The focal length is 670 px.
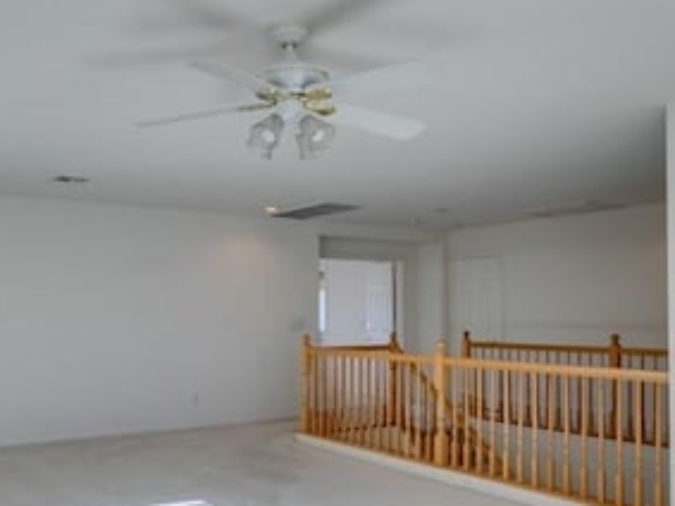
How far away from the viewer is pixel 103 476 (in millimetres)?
5108

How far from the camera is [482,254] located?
32.4 ft

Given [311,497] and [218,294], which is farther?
[218,294]

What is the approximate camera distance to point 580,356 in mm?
8460

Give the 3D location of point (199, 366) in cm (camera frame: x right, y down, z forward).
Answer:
(-164, 133, 762)

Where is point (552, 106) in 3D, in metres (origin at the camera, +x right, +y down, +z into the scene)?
(1.20, -0.84, 4.31)

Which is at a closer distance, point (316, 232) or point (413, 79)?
point (413, 79)

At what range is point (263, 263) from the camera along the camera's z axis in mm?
8339

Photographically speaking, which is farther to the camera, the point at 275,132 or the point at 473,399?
the point at 473,399

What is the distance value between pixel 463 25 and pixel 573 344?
659cm

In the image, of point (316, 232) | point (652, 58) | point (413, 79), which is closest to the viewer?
point (413, 79)

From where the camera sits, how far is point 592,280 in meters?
8.73

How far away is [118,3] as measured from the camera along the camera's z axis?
101 inches

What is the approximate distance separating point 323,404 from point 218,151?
3065 millimetres

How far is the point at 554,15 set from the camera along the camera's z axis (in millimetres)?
3008

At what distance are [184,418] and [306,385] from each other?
1.58 meters

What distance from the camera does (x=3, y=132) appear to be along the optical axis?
13.7ft

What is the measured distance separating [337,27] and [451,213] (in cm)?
582

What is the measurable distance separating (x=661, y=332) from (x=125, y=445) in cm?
599

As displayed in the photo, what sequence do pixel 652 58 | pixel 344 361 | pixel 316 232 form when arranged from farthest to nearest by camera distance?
1. pixel 316 232
2. pixel 344 361
3. pixel 652 58

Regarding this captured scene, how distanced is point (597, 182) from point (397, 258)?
12.7 feet

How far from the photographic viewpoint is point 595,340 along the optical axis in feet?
28.4

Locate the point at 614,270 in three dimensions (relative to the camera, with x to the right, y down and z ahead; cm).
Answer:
(312, 25, 856)
